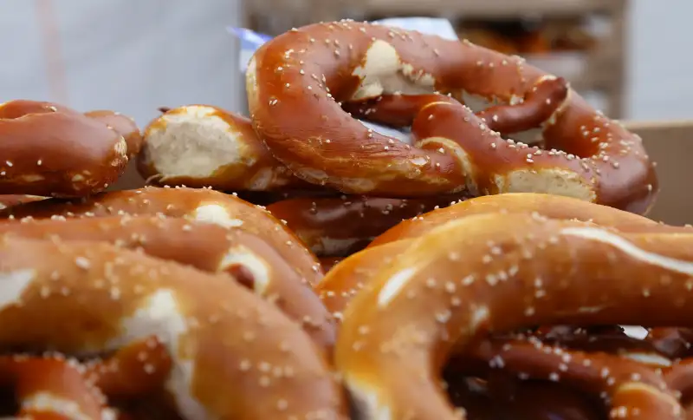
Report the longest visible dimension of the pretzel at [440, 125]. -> About 16.0 cm
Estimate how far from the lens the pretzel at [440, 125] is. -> About 42.1 cm
